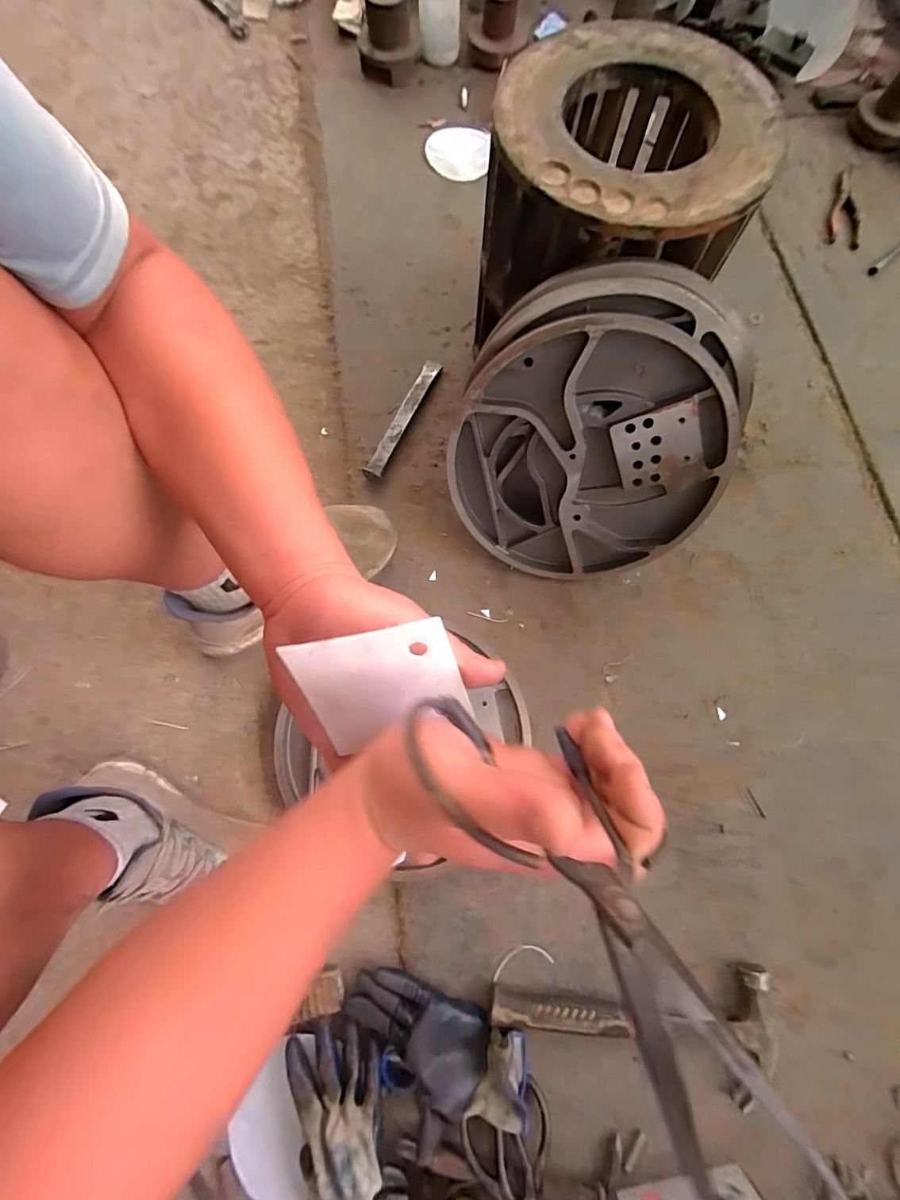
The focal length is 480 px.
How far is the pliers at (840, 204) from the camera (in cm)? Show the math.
Edges: (841, 170), (835, 244)
True span across the view ≈ 13.2 cm
Span in pixels = sqrt((841 - 835)^2 + (244 - 170)^2) = 74 px
Distance = focal length * true span / span in pixels = 480 * 13.2 / 74 = 85.6 cm
